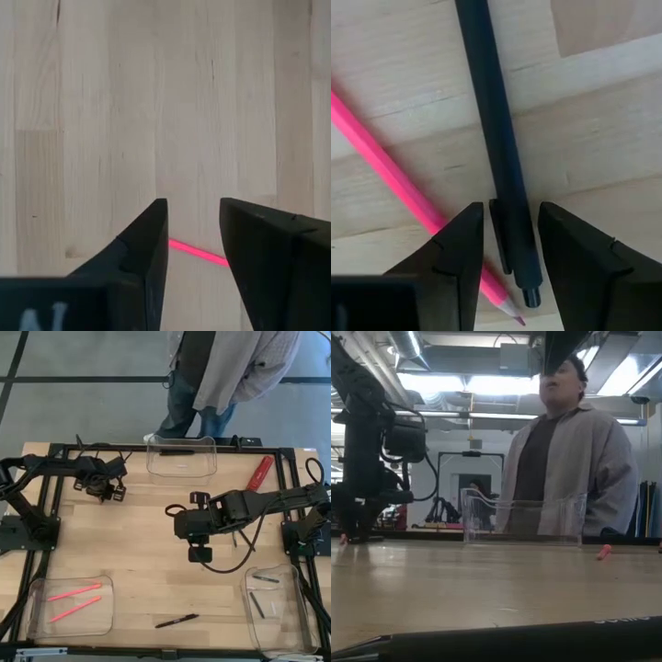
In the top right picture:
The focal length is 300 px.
what's the in-plane offset to the bright pink pencil at 362,146 from the tool tip's line
Answer in cm. Number only. Count right and down as positive. -> (-5.1, -2.8)
lateral/vertical alignment correction for the black pen at 496,138
Answer in cm. Number only. Use signs: + is right and down. -> (-0.6, -3.2)
